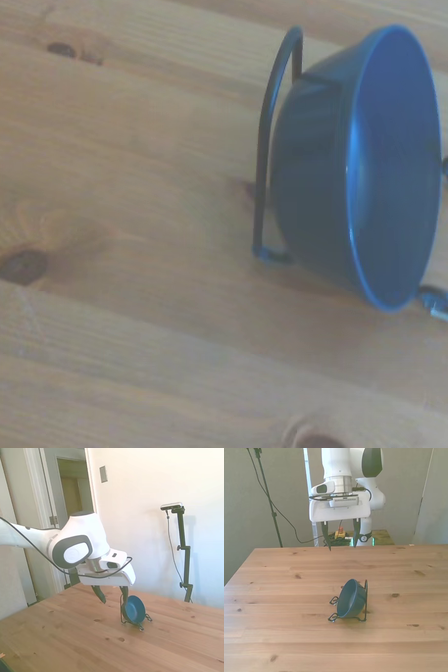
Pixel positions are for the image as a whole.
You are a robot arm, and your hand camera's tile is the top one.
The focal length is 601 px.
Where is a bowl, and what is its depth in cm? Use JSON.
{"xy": [361, 169], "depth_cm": 35.5}
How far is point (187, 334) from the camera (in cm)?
32.1
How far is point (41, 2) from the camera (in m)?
0.388
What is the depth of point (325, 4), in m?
0.399
